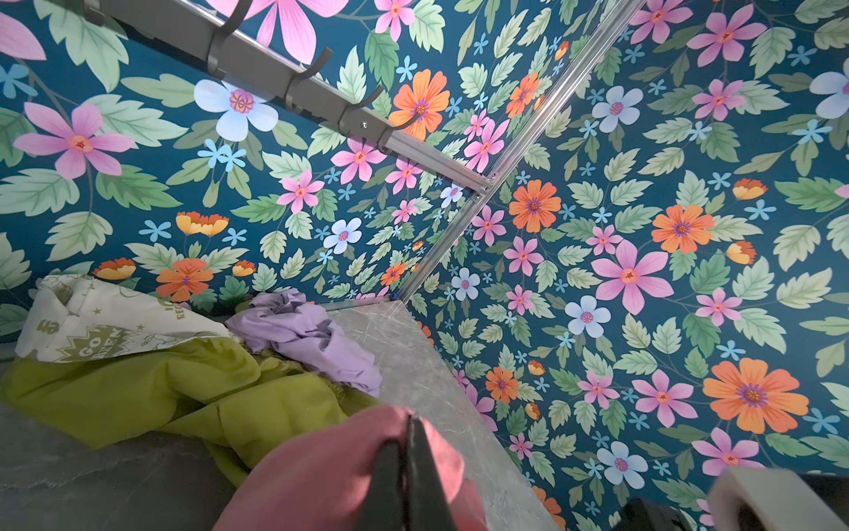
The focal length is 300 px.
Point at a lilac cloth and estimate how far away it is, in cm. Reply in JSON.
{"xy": [312, 339], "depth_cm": 45.4}
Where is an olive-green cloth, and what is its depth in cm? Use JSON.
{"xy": [138, 390], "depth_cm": 30.8}
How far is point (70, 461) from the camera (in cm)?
30.8
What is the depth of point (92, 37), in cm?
24.2
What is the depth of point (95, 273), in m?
0.365
